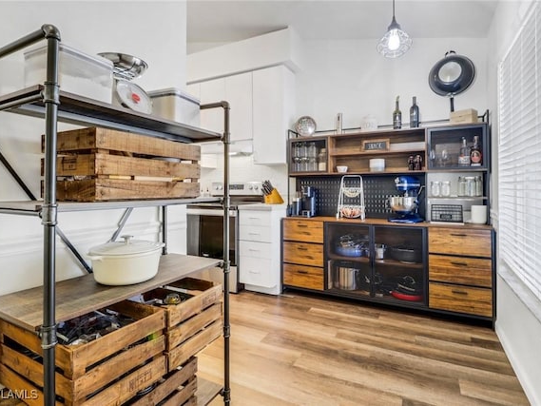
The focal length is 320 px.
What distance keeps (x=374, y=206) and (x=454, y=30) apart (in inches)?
71.1

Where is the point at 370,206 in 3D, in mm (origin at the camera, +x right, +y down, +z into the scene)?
(1067, 41, 3415)

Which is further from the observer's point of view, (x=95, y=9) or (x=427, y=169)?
(x=427, y=169)

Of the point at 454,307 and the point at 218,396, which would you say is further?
the point at 454,307

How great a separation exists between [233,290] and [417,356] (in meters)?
1.90

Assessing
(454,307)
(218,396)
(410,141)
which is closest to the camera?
(218,396)

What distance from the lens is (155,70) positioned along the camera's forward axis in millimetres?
1762

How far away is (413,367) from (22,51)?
2519mm

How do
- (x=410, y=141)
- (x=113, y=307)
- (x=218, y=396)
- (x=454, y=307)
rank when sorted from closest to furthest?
(x=113, y=307)
(x=218, y=396)
(x=454, y=307)
(x=410, y=141)

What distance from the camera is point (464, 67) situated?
2.97 meters

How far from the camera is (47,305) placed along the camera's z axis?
0.87 meters

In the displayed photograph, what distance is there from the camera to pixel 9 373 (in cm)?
111

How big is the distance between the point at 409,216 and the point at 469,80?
138 cm

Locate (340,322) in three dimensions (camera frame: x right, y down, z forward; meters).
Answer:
(0.58, 0.99, 2.65)

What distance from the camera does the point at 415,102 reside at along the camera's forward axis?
320 cm

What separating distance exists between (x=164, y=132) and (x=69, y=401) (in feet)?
3.81

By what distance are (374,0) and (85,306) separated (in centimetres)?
306

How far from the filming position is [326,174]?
133 inches

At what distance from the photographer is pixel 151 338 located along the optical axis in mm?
1229

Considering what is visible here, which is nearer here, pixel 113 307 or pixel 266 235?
pixel 113 307

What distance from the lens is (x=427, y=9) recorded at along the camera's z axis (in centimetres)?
273

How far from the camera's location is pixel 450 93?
307 cm

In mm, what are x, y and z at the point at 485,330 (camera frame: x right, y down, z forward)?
(1691, 1002, 2500)
